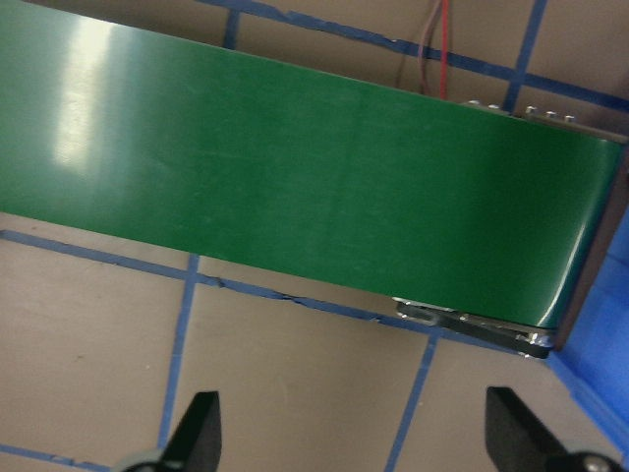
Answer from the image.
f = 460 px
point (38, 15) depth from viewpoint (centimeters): 30.7
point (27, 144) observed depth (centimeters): 32.9
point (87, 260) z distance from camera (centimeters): 42.4
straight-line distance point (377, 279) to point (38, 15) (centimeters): 30.1
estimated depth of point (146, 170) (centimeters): 33.3
